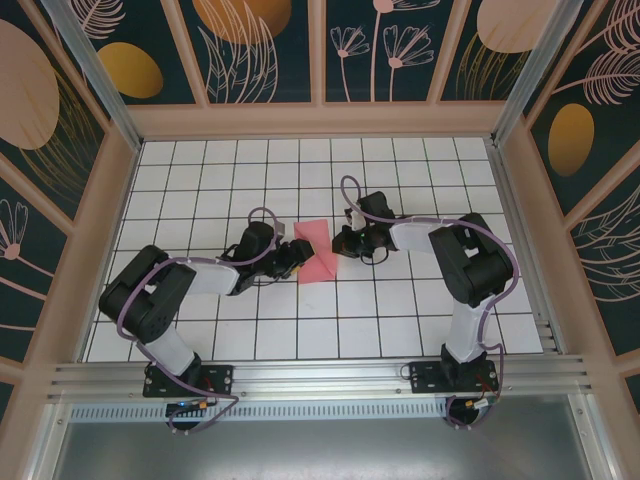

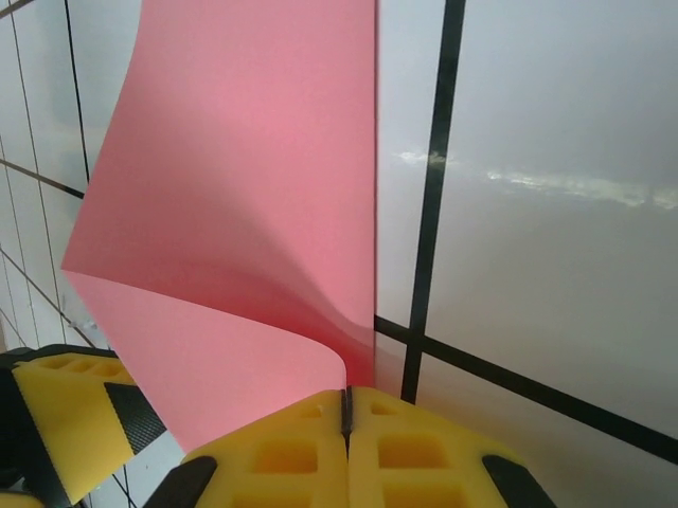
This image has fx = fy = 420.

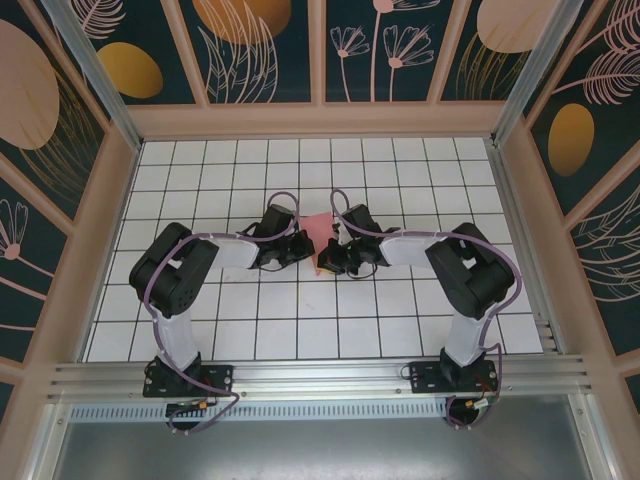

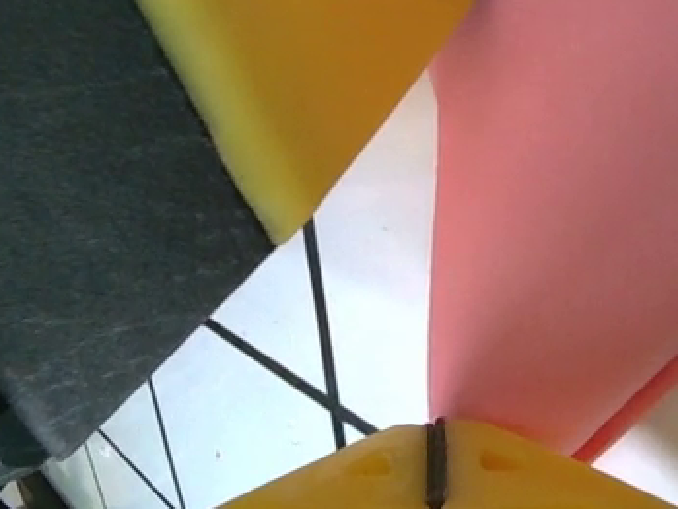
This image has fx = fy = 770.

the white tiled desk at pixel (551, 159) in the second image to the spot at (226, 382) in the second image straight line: 11.2 cm.
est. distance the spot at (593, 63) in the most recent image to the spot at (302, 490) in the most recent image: 5.3 cm.
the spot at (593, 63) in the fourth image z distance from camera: 7.8 cm.
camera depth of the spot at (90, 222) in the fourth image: 6.8 cm.
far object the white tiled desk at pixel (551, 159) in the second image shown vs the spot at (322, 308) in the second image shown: The spot at (322, 308) in the second image shown.
